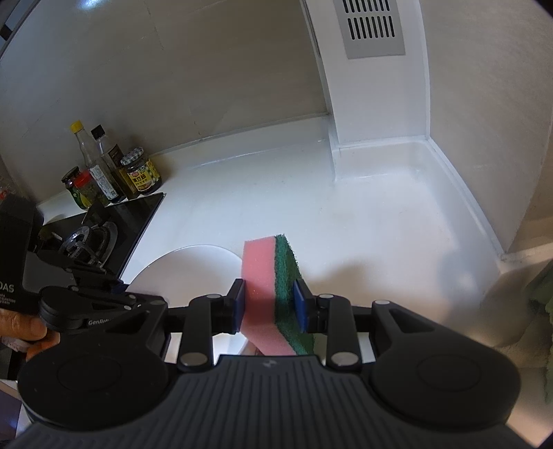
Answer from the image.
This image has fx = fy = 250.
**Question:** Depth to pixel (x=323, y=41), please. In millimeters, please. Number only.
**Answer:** 260

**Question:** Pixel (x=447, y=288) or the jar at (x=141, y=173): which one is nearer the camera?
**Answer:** pixel (x=447, y=288)

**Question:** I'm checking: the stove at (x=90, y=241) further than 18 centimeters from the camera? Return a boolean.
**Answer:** true

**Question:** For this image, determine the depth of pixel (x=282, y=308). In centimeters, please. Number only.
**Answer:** 12.3

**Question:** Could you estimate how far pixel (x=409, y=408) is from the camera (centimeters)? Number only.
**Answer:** 3.6

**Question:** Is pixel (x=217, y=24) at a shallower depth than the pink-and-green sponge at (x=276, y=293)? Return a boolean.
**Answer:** false

